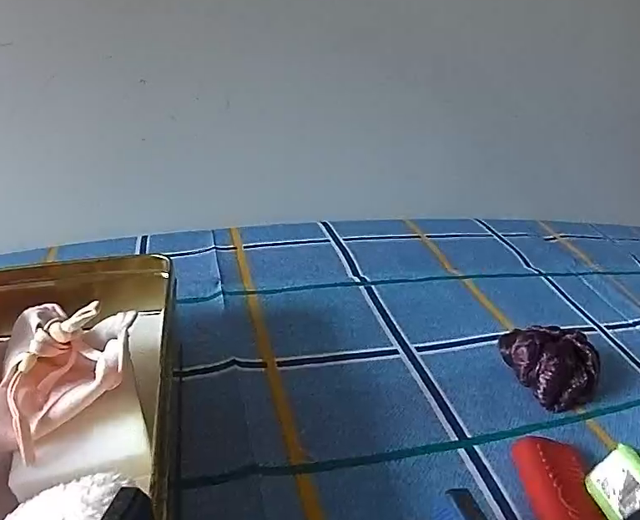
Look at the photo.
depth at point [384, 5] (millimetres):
424
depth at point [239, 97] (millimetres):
431
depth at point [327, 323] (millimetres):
339
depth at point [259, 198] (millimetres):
477
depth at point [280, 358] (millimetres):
303
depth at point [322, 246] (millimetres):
452
